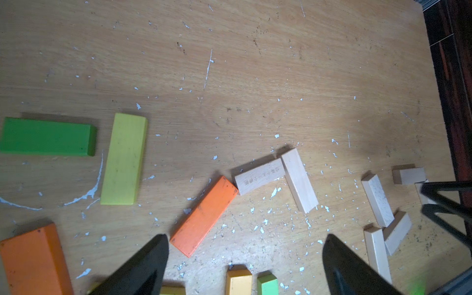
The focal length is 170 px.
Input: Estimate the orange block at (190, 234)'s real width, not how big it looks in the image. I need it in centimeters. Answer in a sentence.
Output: The breadth of the orange block at (190, 234) is about 2.9 cm.
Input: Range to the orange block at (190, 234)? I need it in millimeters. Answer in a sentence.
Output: The z-distance from the camera to the orange block at (190, 234) is 187 mm.
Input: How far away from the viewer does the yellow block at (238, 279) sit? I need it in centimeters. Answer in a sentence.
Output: From the lens, the yellow block at (238, 279) is about 19.9 cm away.
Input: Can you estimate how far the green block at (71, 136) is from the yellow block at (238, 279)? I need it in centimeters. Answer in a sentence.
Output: The real-world distance between the yellow block at (238, 279) and the green block at (71, 136) is approximately 22.9 cm.
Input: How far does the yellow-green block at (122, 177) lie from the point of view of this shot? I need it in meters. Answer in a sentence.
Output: Seen from the camera, the yellow-green block at (122, 177) lies at a depth of 0.171 m.
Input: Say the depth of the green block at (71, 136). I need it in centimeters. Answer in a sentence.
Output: Along the camera's viewing axis, the green block at (71, 136) is 16.0 cm out.
